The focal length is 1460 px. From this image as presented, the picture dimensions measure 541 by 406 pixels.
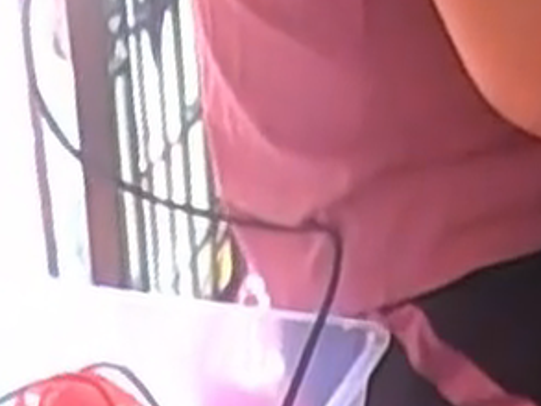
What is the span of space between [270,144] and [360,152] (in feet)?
0.182

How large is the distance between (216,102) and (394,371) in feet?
0.658

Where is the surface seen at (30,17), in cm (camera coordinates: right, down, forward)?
(-22.6, -17.6, 142.7)

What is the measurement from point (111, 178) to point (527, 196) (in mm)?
691

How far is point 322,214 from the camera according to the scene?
0.907 metres

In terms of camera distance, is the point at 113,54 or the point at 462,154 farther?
the point at 113,54

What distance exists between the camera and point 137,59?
1521 mm

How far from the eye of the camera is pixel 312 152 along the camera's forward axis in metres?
0.895

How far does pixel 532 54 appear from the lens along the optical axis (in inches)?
28.20

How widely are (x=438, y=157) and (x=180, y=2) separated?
2.632 feet

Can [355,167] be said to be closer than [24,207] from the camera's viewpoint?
Yes

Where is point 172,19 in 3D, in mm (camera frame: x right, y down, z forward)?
(-107, -203, 1637)

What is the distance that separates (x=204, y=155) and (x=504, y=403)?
885 millimetres

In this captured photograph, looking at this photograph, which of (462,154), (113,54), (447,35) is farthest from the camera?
(113,54)

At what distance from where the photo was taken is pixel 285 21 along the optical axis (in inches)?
34.05

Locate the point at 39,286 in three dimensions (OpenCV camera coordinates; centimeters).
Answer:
(-23.5, 8.6, 154.6)

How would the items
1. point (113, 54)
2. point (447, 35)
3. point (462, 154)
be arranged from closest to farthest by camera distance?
point (447, 35)
point (462, 154)
point (113, 54)

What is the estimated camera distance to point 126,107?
4.941 feet

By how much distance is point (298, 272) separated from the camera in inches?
37.59

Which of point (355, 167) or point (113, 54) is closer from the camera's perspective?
point (355, 167)

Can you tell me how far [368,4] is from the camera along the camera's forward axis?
2.675ft

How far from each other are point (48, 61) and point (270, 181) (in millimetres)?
582

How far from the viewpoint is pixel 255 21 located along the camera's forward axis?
2.879 feet
